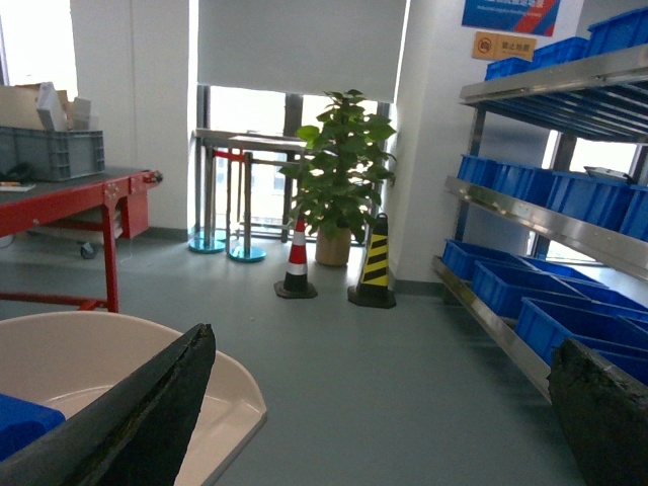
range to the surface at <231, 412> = 0.9 feet
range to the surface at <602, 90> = 5.1 feet
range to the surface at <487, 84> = 7.7 feet
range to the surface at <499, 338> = 6.4 feet
